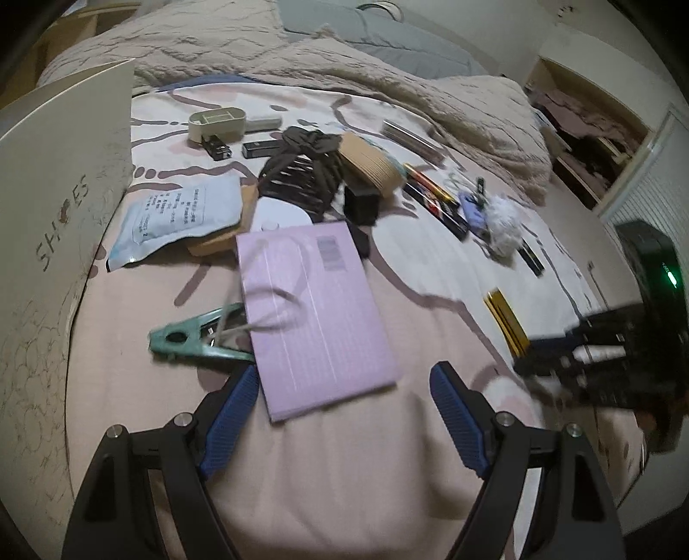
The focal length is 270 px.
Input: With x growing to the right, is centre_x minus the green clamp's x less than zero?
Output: No
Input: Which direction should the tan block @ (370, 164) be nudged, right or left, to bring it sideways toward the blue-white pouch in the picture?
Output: Left
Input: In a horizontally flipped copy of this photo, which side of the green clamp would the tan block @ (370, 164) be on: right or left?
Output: Left
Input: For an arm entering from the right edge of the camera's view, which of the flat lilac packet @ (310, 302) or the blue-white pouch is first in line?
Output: The flat lilac packet
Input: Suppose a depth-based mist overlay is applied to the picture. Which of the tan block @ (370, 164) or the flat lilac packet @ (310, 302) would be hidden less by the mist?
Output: The flat lilac packet
